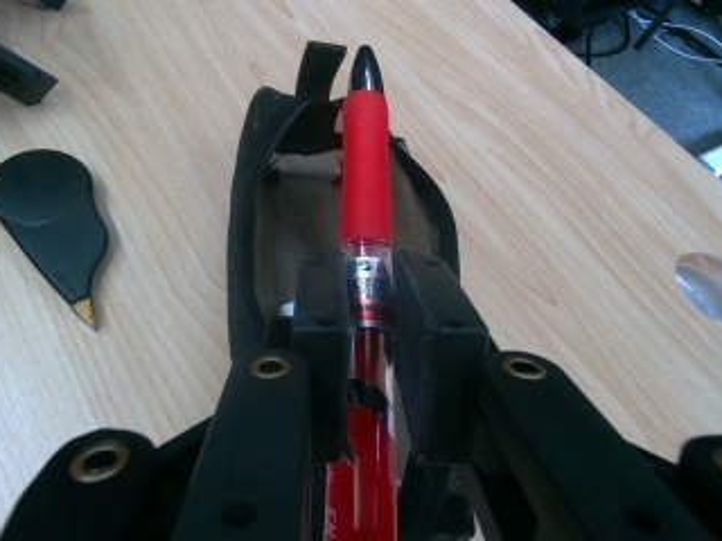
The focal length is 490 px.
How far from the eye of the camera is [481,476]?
74 millimetres

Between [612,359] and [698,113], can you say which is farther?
[698,113]

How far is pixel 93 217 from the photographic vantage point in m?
0.230

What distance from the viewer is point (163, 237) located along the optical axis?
24.8 centimetres

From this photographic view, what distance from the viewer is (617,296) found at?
0.293 m

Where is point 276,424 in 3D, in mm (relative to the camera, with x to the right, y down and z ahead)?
(-11, 19, 61)

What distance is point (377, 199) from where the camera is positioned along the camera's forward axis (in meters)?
0.127

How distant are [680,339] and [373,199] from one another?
24.3 centimetres

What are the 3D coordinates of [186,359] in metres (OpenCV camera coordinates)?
(-0.080, 0.041, 0.219)

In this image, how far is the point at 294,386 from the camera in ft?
0.225

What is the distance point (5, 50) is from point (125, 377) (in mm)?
187

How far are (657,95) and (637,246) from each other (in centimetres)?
149.3

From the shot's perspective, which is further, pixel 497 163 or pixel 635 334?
pixel 497 163

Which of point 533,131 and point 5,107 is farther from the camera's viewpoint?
point 533,131

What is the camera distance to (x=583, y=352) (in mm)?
268

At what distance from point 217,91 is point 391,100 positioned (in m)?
0.117

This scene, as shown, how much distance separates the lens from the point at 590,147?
1.170 feet
